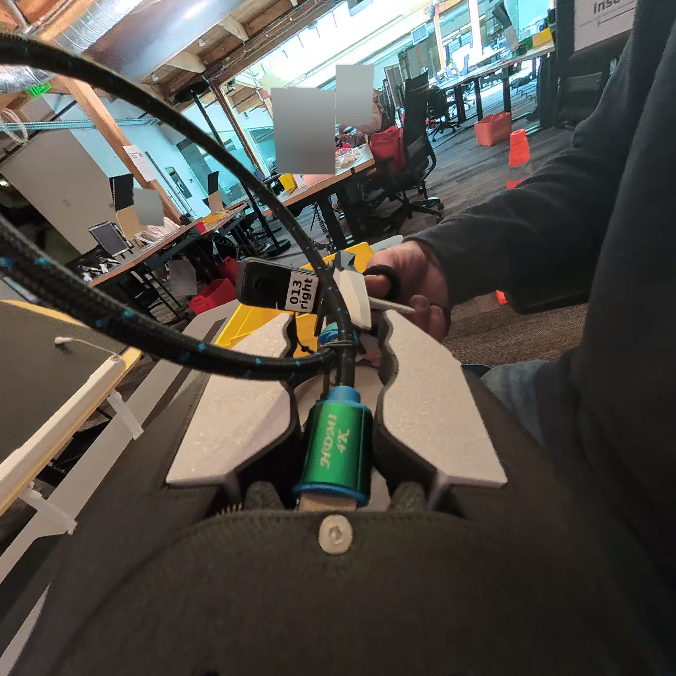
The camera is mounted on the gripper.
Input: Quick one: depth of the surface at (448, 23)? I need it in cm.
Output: 480.6cm
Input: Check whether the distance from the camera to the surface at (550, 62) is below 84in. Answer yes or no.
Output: no
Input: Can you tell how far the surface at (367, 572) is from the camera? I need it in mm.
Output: 45mm
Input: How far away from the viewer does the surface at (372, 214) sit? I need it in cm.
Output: 290.0cm
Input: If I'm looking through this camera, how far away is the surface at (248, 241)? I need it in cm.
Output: 443.8cm
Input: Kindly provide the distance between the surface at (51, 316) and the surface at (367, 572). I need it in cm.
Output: 61.5cm
